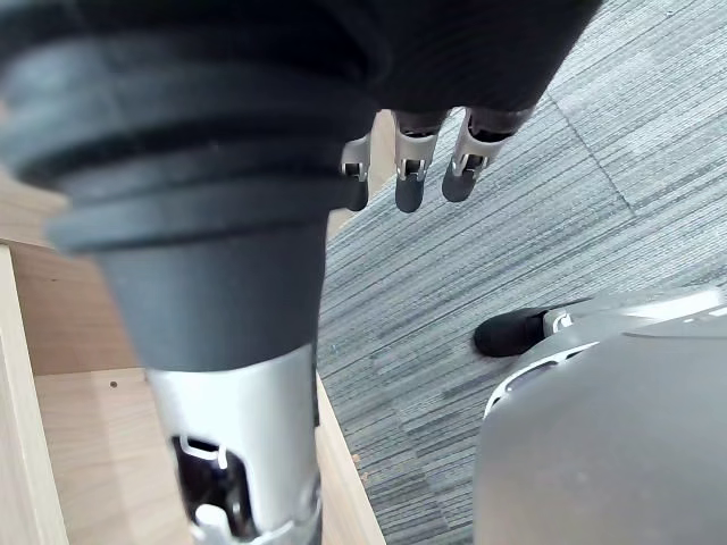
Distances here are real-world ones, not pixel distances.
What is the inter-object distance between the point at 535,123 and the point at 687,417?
62.2cm

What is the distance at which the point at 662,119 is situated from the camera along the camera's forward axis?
1.670 ft

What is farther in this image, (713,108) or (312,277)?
(713,108)

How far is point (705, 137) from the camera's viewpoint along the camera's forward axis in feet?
1.593

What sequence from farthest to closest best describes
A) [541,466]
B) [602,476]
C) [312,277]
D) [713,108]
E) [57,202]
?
[713,108] > [57,202] > [541,466] > [602,476] > [312,277]

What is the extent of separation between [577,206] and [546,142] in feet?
0.396

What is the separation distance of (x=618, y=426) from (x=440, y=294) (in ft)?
1.711

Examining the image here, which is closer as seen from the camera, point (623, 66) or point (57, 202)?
point (57, 202)

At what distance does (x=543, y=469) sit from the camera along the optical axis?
11.4cm

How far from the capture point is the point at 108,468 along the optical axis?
14.22 inches

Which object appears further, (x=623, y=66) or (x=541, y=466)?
(x=623, y=66)

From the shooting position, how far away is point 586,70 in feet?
1.829

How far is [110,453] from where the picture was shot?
37.2 cm

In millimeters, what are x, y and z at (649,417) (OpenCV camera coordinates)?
(85, 38, 97)

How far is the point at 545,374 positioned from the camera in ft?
0.493

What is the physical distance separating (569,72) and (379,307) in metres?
0.514

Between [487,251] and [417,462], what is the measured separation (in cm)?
39.0

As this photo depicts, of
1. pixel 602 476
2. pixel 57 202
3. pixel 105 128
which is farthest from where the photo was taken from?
pixel 57 202

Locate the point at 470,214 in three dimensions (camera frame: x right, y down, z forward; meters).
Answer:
(0.209, -0.127, 0.609)

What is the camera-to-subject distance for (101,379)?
410 mm

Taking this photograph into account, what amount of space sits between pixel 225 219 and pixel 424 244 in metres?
0.612

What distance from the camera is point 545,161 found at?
569mm

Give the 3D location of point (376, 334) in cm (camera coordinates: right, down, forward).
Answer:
(4.4, 9.5, 65.7)
